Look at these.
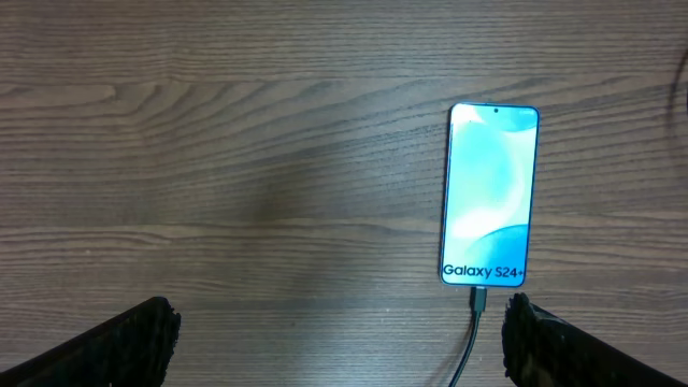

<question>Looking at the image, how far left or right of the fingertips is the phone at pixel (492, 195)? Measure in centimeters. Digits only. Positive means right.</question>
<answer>12.7</answer>
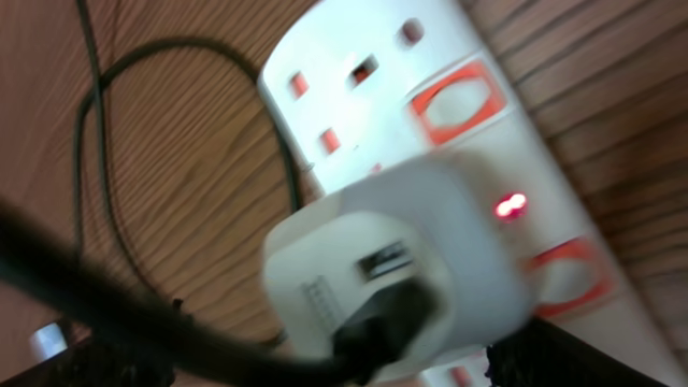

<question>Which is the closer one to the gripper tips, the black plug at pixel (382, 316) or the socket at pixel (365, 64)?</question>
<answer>black plug</answer>
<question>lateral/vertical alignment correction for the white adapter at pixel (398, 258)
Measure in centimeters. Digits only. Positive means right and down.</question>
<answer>[1.2, -2.8]</answer>
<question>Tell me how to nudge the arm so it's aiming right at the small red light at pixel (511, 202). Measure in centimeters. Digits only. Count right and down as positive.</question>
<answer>[4.5, -3.0]</answer>
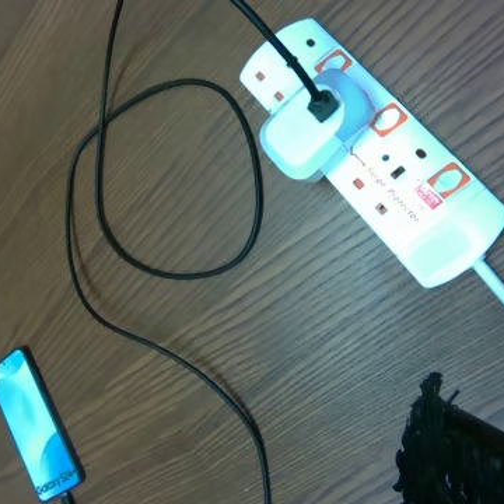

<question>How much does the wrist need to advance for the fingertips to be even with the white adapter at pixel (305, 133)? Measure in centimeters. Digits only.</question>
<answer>21.8</answer>
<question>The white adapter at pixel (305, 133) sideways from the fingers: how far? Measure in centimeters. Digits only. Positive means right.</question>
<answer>7.1</answer>
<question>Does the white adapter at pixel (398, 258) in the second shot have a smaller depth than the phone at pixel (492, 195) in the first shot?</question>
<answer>yes</answer>
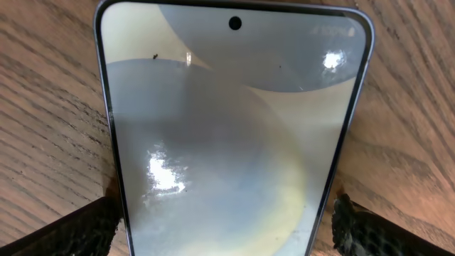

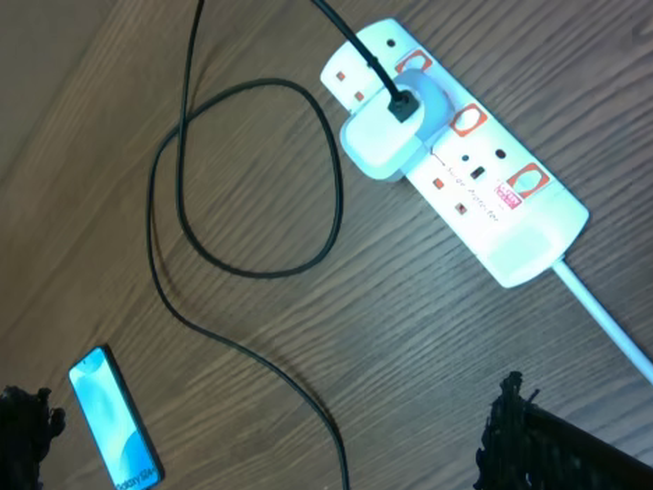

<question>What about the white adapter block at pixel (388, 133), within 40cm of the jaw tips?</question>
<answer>yes</answer>
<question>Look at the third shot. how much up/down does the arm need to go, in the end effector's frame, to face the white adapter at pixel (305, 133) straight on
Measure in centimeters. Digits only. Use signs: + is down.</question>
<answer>-1.9</answer>
